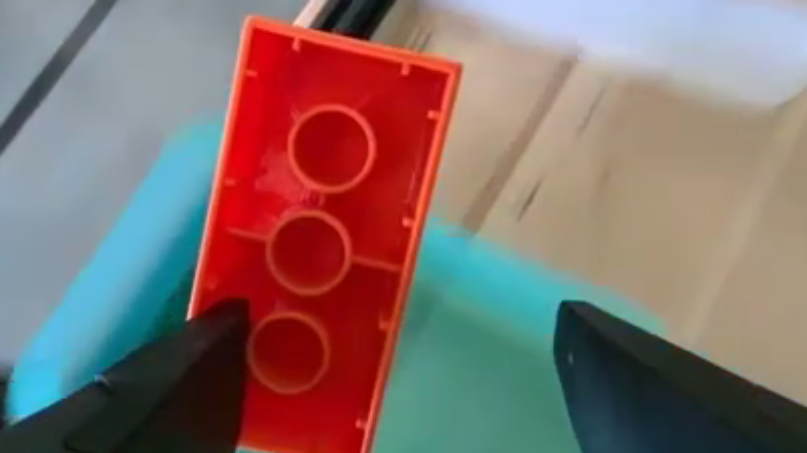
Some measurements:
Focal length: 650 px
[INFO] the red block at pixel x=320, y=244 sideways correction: Left by 1.6 cm.
